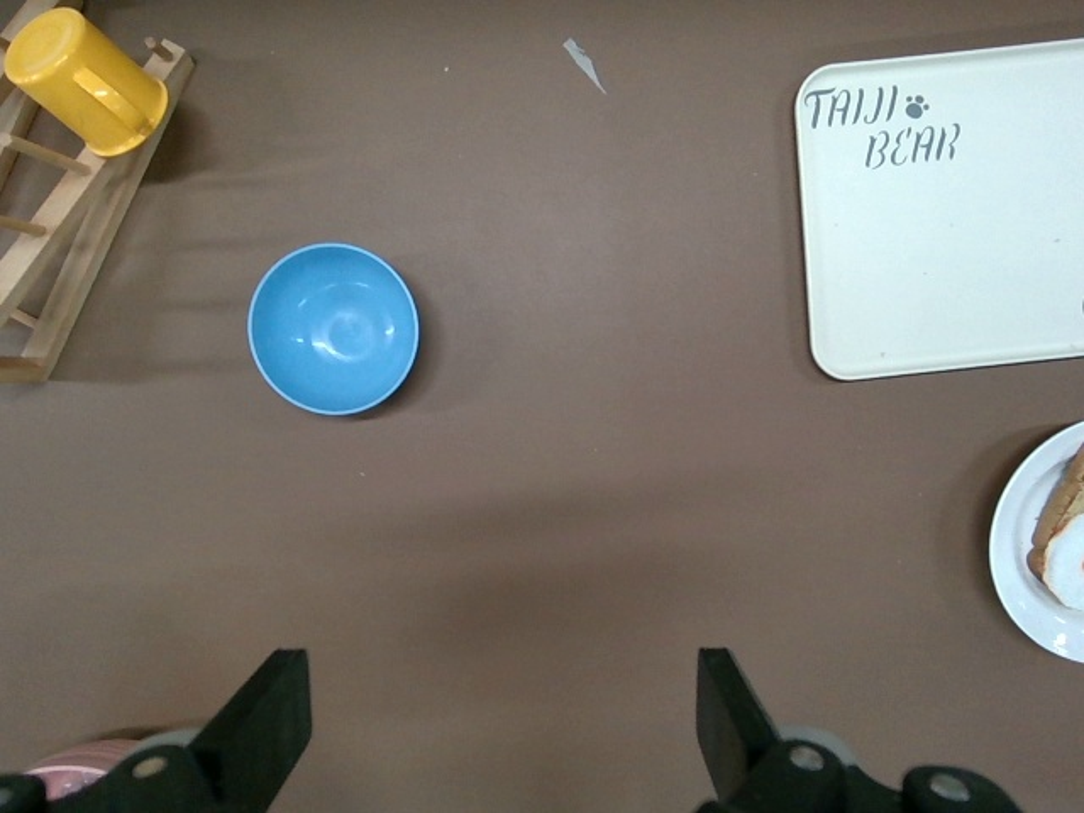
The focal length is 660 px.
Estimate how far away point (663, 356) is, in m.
0.572
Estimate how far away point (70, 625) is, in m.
0.589
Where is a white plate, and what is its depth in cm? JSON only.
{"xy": [942, 160], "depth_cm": 55.8}
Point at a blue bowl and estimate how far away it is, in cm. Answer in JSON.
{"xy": [332, 317], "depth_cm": 55.3}
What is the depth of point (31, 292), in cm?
55.9
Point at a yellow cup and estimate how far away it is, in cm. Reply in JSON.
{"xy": [61, 60], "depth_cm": 43.4}
